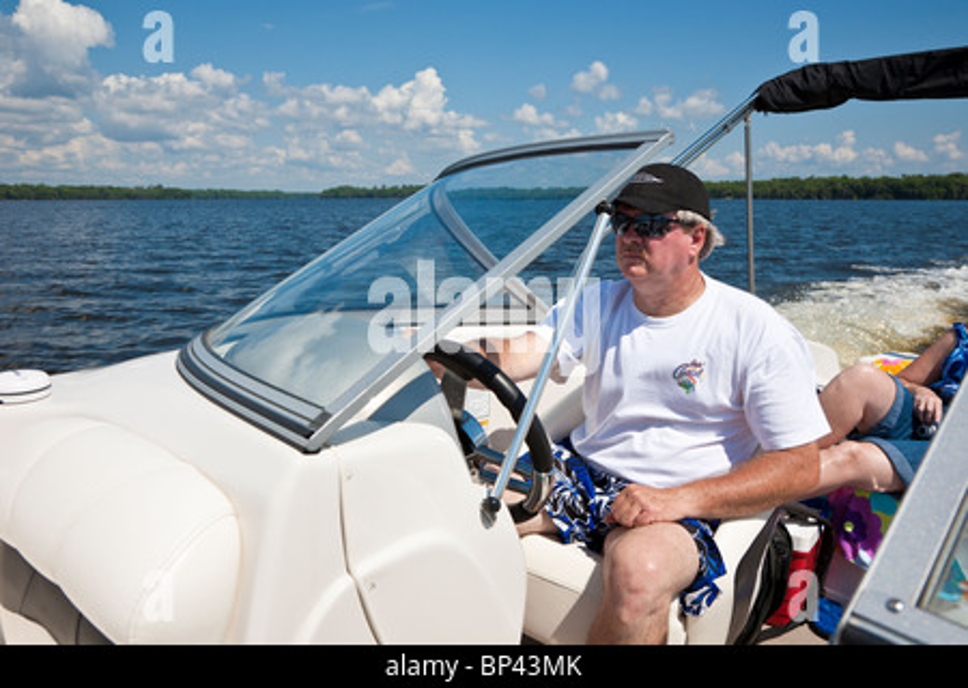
Query: How far does the camera sit from the boat windshield @ (422, 274)? (in metres) Number only.
Result: 2.60
Query: From the camera, how far is the black baseball cap? (in metres) Number only.
Result: 2.49
Query: How far is the windshield frame @ (493, 280) from where the picture was taken? (in metres) Number only.
Result: 2.18
Query: Give me the depth of the metal support pole @ (551, 355). (in metres) Number only.
Result: 2.31
Query: Give me the range from the camera to the sunglasses. (in metres) Number only.
Result: 2.50
Query: How far off is the man driving boat from whoever took this picture? (in metres) Number only.
Result: 2.60
